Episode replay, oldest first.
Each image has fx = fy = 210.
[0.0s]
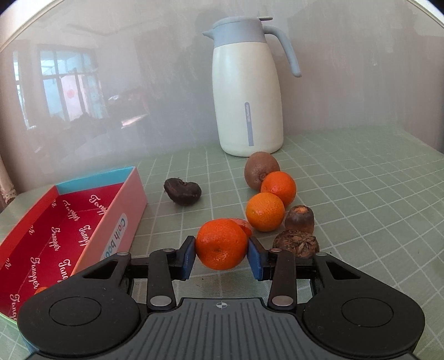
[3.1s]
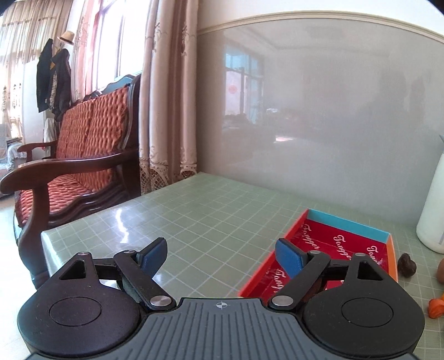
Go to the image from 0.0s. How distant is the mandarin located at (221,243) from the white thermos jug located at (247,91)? 27.4 centimeters
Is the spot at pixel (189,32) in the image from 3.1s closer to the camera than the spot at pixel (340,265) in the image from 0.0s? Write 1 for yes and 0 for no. 0
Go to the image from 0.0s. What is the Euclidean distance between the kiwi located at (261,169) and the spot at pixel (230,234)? 13.7 centimeters
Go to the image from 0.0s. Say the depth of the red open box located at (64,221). 26.3 centimeters
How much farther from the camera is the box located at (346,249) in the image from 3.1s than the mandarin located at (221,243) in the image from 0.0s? 18.7 centimeters
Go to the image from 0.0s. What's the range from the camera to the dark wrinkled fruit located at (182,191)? 25.1 centimeters
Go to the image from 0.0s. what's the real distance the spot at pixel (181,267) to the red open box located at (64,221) 29.1 centimeters
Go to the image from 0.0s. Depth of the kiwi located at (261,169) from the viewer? 24.4 centimeters
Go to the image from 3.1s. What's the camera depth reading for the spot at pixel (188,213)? 42.5 centimeters
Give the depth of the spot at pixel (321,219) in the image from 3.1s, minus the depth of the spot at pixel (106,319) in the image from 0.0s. 28.5 centimeters
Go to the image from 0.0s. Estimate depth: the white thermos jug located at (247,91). 31.0 centimeters
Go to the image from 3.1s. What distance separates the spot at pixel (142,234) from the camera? 34.2 centimeters
